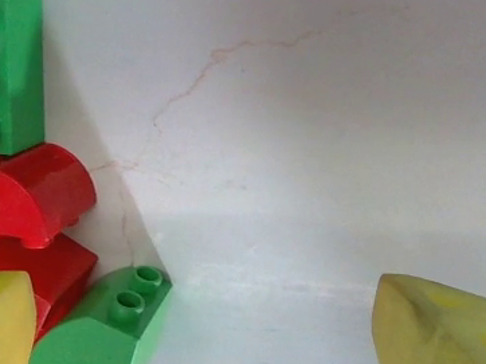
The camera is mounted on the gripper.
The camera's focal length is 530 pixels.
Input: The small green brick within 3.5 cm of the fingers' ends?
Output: nope
